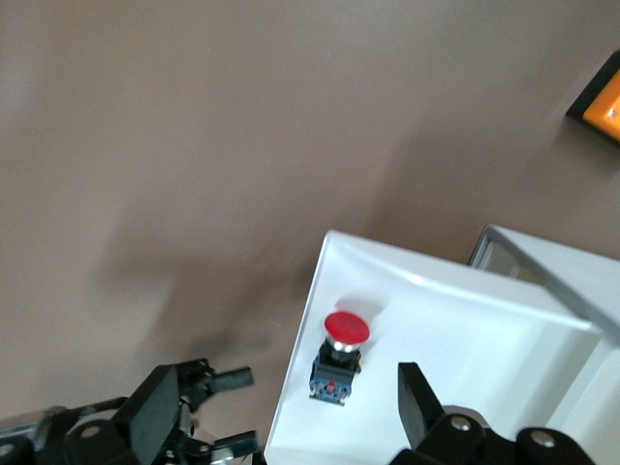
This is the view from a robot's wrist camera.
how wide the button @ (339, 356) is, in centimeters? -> 4 cm.
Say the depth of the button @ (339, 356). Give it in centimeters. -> 32 cm.
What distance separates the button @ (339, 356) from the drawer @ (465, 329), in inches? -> 4 in.
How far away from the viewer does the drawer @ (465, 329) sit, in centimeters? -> 33 cm.
